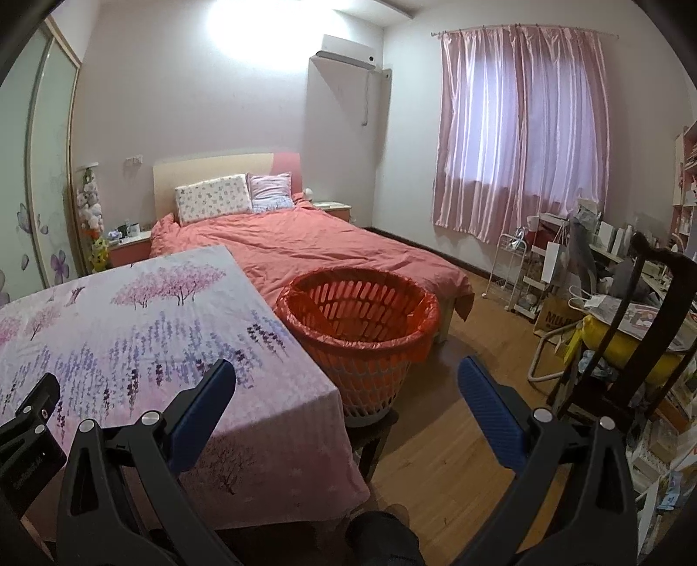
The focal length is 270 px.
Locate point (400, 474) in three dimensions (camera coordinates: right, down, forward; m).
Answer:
(0.182, 0.675, 0.759)

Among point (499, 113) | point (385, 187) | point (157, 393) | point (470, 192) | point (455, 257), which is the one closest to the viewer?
point (157, 393)

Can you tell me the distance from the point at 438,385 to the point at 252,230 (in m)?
1.48

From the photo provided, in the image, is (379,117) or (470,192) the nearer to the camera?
(470,192)

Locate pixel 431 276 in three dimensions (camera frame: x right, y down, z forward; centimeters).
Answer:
(37.4, -3.4, 116.9)

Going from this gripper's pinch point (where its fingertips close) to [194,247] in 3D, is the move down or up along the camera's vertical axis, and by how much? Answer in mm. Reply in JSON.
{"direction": "up", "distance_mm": 249}

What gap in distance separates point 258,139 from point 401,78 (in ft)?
6.16

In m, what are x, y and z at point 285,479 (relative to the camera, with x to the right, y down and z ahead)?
(-0.072, 0.223, 0.239)

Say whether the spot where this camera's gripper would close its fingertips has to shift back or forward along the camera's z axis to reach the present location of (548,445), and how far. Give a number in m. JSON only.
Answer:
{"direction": "back", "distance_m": 0.082}

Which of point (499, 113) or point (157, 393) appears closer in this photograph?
point (157, 393)

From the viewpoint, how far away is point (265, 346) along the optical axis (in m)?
0.31

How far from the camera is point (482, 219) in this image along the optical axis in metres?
2.22

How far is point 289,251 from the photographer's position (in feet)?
4.50

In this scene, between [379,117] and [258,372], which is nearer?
[258,372]

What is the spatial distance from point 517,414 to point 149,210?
2.61m

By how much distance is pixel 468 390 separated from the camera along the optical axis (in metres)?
0.10

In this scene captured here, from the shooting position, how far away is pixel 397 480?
2.422 feet

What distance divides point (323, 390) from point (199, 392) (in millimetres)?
196

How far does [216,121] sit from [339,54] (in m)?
1.51

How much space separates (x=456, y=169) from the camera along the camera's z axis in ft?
7.55

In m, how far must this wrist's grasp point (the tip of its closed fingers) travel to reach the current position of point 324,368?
0.27

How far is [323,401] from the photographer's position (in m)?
0.25

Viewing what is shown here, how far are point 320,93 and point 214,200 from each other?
1636 millimetres

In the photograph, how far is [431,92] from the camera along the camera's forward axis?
89.34 inches

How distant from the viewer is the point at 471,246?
8.057 feet

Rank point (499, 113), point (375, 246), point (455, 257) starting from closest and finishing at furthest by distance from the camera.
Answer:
point (375, 246) < point (499, 113) < point (455, 257)

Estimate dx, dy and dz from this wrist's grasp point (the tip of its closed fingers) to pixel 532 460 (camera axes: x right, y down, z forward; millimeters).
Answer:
(46, 8, -85)
